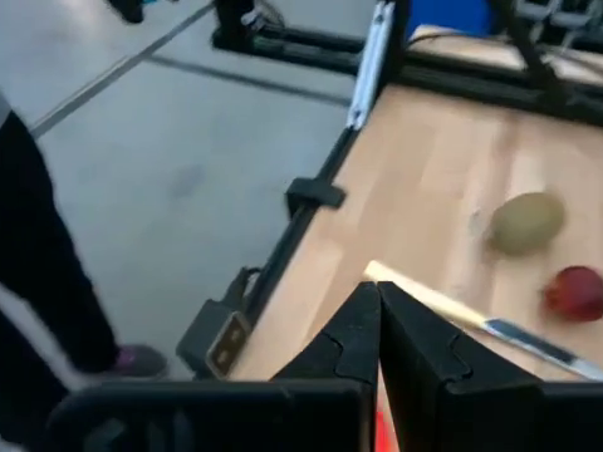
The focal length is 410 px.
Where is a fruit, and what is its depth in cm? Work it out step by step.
Location: (577, 294)
Edge pixels: (577, 266), (577, 320)
Size in the image = 320 − 266 = 54 px
True size ≈ 4.4 cm
Depth = focal length × true size ÷ size in the image = 410 × 4.4 ÷ 54 = 33.4 cm
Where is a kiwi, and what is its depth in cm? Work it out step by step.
Location: (526, 224)
Edge pixels: (490, 224), (563, 224)
Size in the image = 563 − 490 = 73 px
True size ≈ 6.3 cm
Depth = focal length × true size ÷ size in the image = 410 × 6.3 ÷ 73 = 35.4 cm
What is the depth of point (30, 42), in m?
2.255
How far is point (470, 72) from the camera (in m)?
0.553
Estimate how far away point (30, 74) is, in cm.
204.7
